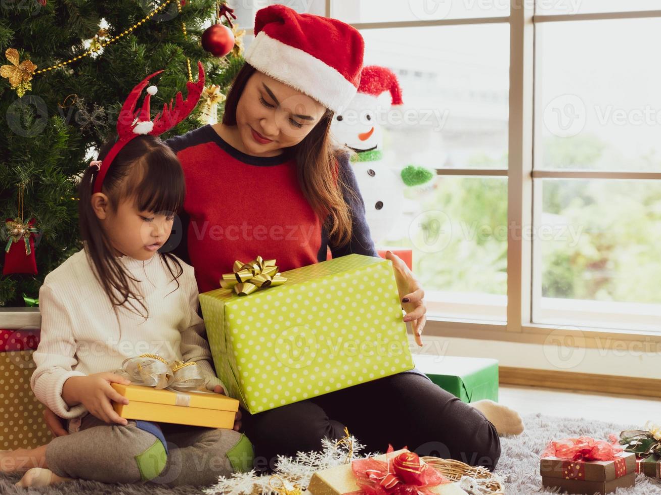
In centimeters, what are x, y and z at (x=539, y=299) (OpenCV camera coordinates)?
(72, 18, 266)

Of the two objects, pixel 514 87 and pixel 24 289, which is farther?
pixel 514 87

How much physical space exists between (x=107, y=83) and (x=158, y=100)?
0.39ft

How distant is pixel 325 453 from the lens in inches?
56.4

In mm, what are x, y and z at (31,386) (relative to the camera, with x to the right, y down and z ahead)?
(-580, 271, 1505)

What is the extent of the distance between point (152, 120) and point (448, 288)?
5.27 feet

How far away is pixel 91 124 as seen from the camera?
1820 millimetres

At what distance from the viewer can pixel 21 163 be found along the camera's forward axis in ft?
5.43

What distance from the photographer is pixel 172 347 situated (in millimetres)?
1583

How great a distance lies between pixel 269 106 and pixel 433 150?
1.34 m

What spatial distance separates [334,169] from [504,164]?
1.15 m

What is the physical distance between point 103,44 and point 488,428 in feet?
3.98

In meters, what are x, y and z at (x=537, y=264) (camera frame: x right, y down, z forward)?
(0.71, 0.06, 2.65)

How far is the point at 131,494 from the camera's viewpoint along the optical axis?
4.50ft

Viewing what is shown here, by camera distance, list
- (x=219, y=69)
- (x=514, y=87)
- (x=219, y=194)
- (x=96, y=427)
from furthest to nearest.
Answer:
(x=514, y=87)
(x=219, y=69)
(x=219, y=194)
(x=96, y=427)

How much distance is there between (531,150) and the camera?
8.59 ft

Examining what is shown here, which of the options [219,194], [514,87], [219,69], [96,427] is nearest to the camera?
[96,427]

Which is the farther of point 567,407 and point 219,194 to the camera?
point 567,407

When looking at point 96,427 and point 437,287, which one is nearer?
point 96,427

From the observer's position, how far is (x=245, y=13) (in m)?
2.96

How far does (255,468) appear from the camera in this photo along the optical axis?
58.6 inches

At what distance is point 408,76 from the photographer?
287cm

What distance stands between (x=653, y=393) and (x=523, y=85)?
1066 mm
